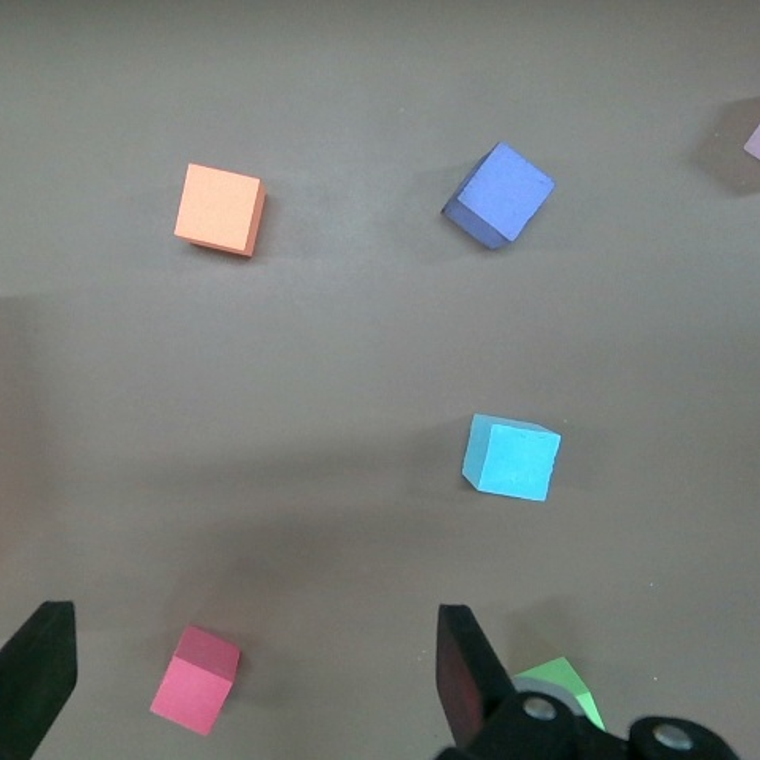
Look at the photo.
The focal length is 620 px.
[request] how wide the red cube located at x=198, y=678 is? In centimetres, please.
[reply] 5.9
